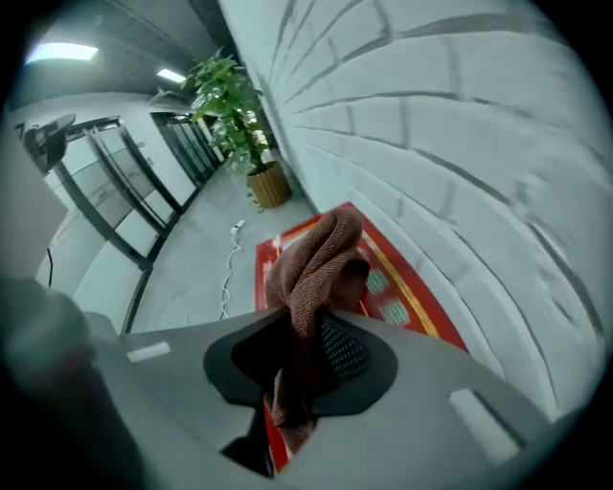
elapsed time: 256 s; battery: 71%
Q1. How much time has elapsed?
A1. 256 s

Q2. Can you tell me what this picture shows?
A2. A gripper holds a brown cloth above a red mat on the floor beside a white brick wall, with a potted plant and a white cable in the background.

Q3. Is the camera closer to point <386, 205> than to the cloth at <316, 259>?
A3. No

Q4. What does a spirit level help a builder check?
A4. It helps check whether a surface is perfectly horizontal or vertical.

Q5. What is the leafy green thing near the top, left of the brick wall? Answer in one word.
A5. Plant

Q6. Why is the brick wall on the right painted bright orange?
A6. The brick wall on the right is actually painted white, not orange.

Q7. Give the depth of the point at <407, 301> relative to the camera. [inches] Tell me briefly.
A7. Depth: 4.3 inches.

